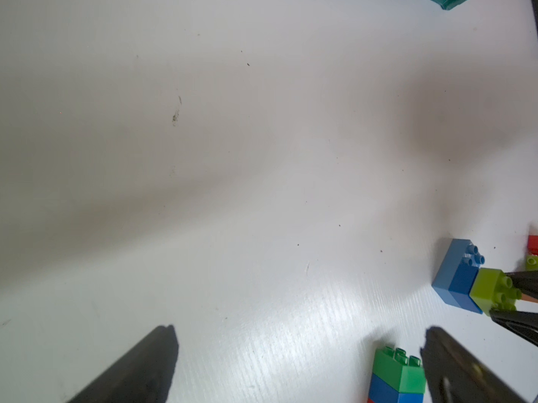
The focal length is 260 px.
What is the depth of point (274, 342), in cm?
19.5
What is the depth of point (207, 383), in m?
0.173
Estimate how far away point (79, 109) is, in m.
0.154
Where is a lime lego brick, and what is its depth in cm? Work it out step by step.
Location: (494, 293)
Edge pixels: (486, 314), (504, 274)
Span in the image = sqrt((504 - 486)**2 + (314 - 274)**2) = 44 px
Real span ~ 3.9 cm
Distance from the camera = focal length * real span / span in the image = 260 * 3.9 / 44 = 23.0 cm
